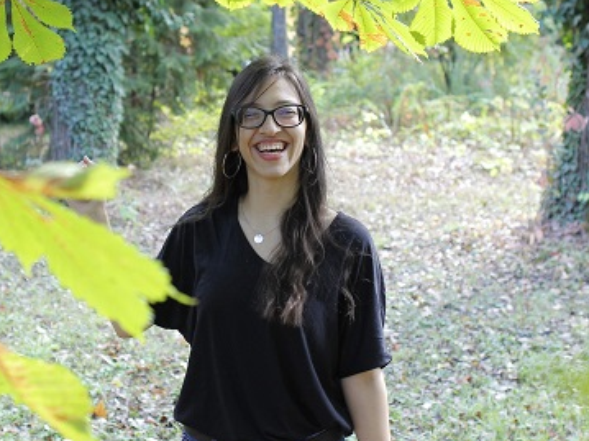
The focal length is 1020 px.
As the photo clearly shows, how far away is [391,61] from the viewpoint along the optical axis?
1650 cm

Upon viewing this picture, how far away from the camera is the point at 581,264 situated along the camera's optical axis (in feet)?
24.6

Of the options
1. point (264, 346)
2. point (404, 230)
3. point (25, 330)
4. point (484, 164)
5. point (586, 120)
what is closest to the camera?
point (264, 346)

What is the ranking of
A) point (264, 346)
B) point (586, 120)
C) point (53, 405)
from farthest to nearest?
1. point (586, 120)
2. point (264, 346)
3. point (53, 405)

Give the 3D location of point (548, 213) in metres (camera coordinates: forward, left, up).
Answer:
(8.37, -2.06, 0.06)

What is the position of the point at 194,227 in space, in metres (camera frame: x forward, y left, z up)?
(2.40, 0.24, -0.02)

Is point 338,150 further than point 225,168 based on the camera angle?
Yes

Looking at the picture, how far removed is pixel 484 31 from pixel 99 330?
212 inches

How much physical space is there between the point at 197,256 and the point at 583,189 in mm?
6128

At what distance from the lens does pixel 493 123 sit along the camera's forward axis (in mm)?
14616

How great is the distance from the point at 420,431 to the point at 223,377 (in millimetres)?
3001

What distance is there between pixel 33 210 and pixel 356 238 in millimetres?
1717

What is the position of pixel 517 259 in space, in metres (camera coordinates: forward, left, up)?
(8.03, -1.74, -0.30)

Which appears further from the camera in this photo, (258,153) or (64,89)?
(64,89)

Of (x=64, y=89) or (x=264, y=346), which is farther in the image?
(x=64, y=89)

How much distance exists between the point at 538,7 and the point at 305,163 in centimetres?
917

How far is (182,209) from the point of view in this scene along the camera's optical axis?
1085 centimetres

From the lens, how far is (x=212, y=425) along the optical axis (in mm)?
2211

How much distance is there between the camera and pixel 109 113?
395 inches

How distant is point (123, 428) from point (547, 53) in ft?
31.9

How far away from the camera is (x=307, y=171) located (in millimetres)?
2467

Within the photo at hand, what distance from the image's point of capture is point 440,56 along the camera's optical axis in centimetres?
1603

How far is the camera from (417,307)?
23.4ft
